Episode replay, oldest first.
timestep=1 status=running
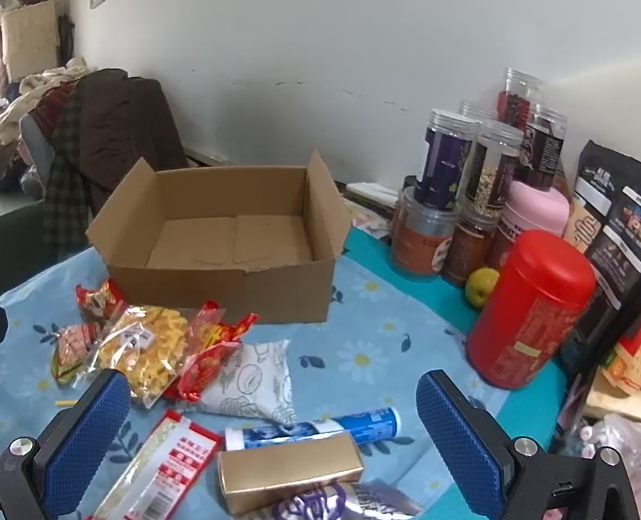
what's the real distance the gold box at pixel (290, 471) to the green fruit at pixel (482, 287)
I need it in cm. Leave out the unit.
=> 33.2
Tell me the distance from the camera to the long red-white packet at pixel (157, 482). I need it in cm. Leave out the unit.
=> 20.9
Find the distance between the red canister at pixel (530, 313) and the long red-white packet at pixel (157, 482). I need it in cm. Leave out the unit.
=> 35.3
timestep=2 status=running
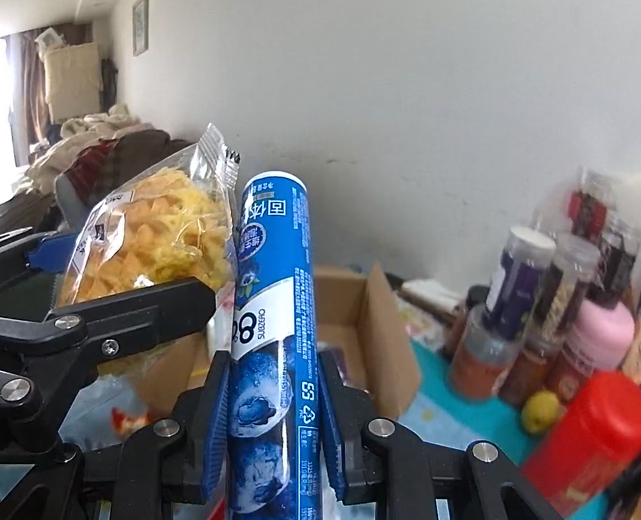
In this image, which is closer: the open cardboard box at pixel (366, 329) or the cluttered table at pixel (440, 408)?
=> cluttered table
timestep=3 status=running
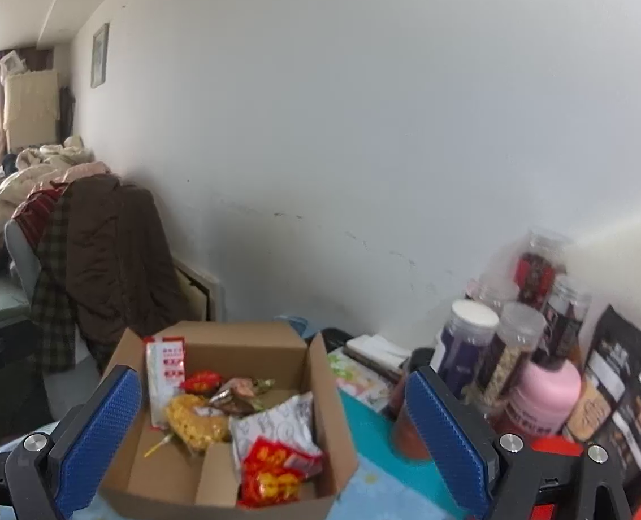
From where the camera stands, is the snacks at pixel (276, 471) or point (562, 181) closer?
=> snacks at pixel (276, 471)
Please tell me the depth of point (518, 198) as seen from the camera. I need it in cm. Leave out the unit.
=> 44.7
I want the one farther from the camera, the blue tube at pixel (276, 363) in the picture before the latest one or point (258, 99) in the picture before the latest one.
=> point (258, 99) in the picture before the latest one
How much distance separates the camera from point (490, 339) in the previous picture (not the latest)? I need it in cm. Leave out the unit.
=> 36.3
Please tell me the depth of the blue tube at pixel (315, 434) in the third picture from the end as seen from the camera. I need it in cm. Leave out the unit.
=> 24.9
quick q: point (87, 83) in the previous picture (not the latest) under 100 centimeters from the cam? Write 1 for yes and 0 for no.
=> 0
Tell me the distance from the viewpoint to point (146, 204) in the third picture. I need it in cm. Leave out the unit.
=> 89.1
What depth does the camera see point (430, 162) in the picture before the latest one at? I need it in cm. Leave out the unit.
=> 59.5
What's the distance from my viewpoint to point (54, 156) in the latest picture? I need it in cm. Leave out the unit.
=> 167.1
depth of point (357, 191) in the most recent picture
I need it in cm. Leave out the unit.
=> 63.8
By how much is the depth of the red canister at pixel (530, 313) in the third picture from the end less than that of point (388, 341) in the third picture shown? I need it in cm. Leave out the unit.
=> 37.2
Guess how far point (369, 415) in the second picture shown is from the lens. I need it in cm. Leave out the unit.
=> 8.4
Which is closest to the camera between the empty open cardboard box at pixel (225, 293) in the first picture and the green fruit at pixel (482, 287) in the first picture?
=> empty open cardboard box
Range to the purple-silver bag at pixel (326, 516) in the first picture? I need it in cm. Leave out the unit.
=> 18.7
